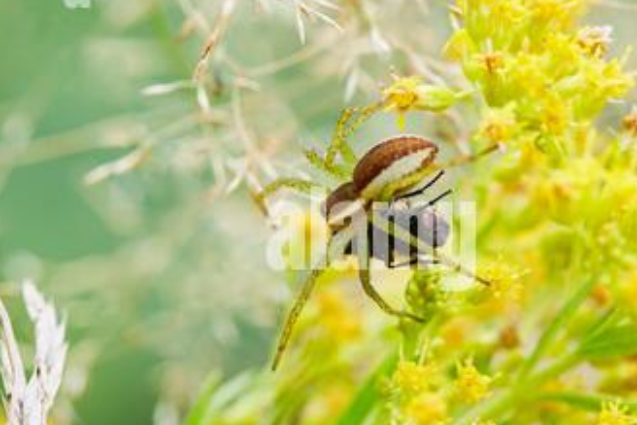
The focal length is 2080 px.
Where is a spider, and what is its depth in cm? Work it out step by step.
Position in the image: (373, 212)
Edges: (274, 367), (406, 136)
Size in the image = √((406 − 274)² + (367 − 136)²) = 266 px
Real size ≈ 1.9 cm
Distance from the camera = focal length × real size / size in the image = 2080 × 1.9 / 266 = 14.9 cm
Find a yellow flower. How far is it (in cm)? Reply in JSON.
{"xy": [416, 96], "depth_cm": 15.4}
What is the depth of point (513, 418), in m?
0.159
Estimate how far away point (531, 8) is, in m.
0.152
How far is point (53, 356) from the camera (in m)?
0.145
